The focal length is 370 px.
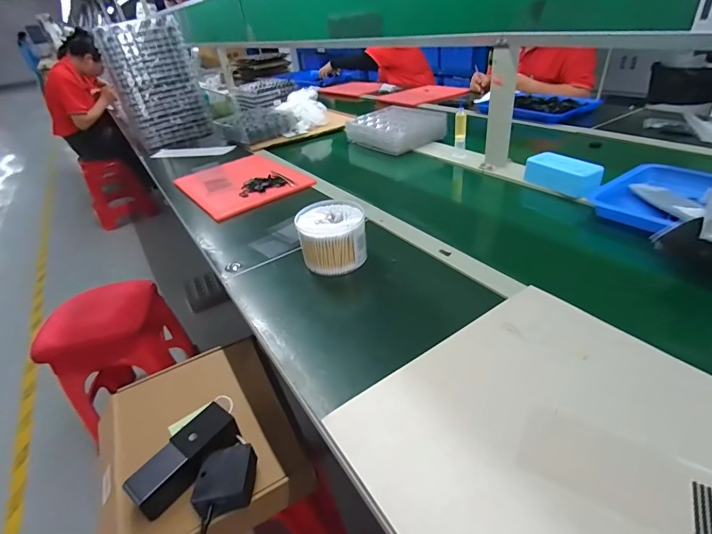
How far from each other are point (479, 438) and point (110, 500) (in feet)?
1.827

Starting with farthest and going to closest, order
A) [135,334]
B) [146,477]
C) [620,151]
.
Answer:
1. [135,334]
2. [620,151]
3. [146,477]

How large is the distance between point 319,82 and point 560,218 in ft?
6.355

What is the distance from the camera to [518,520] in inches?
11.86

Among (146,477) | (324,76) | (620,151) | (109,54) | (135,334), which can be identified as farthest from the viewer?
(324,76)

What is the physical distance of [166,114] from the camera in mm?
1341

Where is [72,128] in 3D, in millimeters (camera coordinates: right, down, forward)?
(-1715, -842, 2273)

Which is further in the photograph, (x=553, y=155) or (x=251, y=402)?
(x=553, y=155)

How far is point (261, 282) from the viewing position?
2.090 feet

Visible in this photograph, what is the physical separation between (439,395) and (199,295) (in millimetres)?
1583

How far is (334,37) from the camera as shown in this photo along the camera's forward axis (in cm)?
118.5

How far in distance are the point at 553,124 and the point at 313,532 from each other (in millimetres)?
1215

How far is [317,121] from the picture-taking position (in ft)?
4.368

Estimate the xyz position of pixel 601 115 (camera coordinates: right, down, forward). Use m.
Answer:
(0.771, -0.476, 1.174)

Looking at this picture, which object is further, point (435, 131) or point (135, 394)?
point (435, 131)

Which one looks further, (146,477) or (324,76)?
(324,76)

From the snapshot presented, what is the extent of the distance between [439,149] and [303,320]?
2.153 feet

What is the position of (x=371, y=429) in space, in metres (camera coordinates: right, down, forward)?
(0.016, 0.164, 0.379)

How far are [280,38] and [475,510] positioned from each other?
189.5cm

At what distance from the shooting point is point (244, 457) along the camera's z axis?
53.4 centimetres

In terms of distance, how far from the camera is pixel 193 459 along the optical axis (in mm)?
540

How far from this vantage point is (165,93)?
4.277 ft

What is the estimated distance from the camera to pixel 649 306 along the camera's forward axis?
63.2 cm
